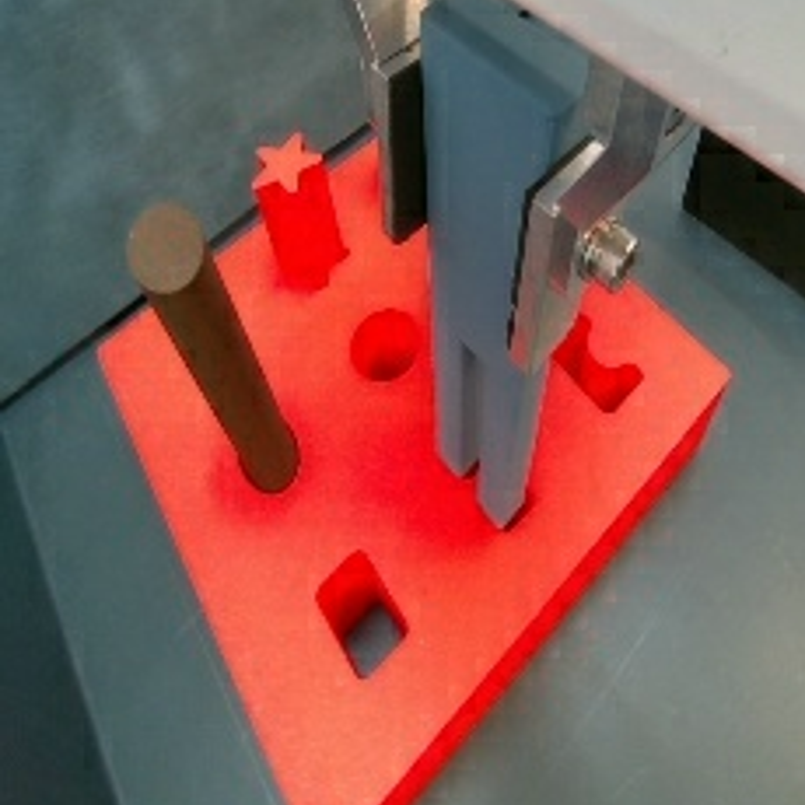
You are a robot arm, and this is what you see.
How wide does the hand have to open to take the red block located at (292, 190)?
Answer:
About 3.3 centimeters
